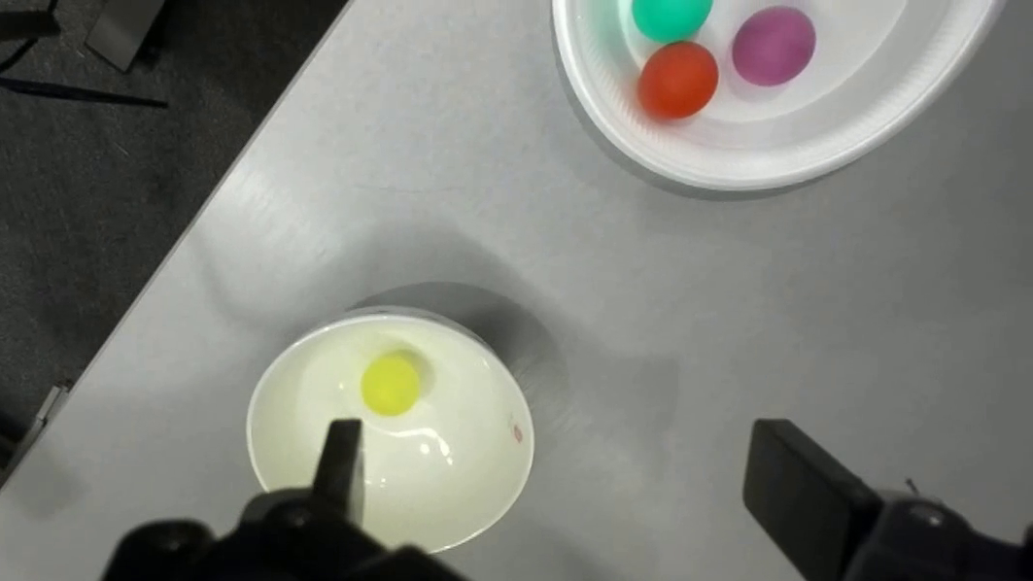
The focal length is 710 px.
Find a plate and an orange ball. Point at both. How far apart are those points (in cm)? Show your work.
Plate: pixel (818, 146), depth ≈ 39.8 cm
Orange ball: pixel (679, 80), depth ≈ 37.4 cm
Offset across the image ≈ 9.1 cm
Depth offset = 39.8 - 37.4 = 2.4 cm
Distance = sqrt(offset across the image^2 + depth offset^2) = sqrt(9.1^2 + 2.4^2) = 9.4 cm
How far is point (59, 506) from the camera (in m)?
0.568
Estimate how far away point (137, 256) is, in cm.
126.9
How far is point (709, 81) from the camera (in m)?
0.374
